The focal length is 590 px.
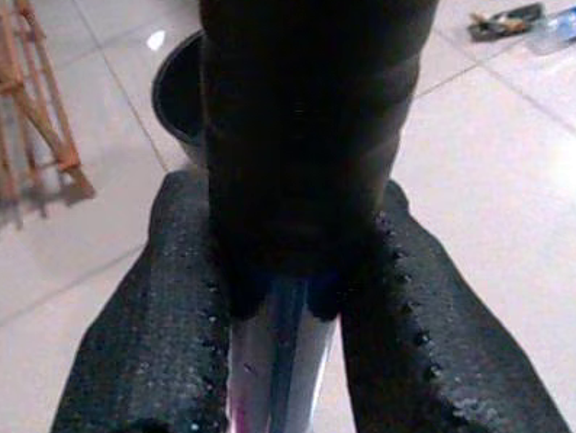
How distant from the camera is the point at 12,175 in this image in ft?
3.304

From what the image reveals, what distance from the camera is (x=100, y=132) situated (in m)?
1.031

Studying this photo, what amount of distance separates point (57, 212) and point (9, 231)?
0.085 metres

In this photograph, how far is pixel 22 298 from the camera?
86.6 centimetres

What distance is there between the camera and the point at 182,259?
0.224ft

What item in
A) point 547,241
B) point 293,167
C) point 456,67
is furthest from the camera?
point 456,67

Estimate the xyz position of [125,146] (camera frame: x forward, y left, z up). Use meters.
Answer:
(1.003, 0.287, 0.124)

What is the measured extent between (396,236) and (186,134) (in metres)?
0.684

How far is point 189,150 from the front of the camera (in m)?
0.690

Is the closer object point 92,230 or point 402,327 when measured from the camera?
point 402,327

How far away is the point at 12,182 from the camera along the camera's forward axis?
99.7 cm

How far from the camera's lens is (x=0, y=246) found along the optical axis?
0.926 meters

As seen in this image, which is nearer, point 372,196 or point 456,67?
point 372,196

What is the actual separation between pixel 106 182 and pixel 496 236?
0.608 metres

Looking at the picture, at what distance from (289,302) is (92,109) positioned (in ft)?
3.542

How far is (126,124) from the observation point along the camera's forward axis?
1035 millimetres

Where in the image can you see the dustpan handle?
(308, 48)

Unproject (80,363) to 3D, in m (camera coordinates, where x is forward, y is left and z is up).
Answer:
(0.062, 0.022, -0.015)
